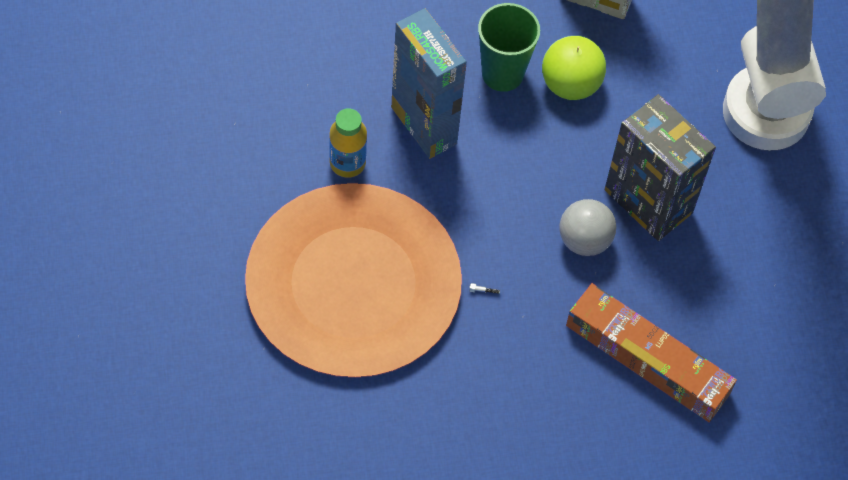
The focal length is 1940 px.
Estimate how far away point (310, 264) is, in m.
2.270
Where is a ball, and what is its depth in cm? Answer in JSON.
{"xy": [587, 227], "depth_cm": 224.3}
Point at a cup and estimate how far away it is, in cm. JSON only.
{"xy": [506, 44], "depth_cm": 239.8}
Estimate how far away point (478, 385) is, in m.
2.212
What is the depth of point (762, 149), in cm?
237.1
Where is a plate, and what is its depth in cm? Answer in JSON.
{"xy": [353, 280], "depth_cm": 226.3}
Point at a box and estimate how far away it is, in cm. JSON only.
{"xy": [658, 167], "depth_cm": 219.6}
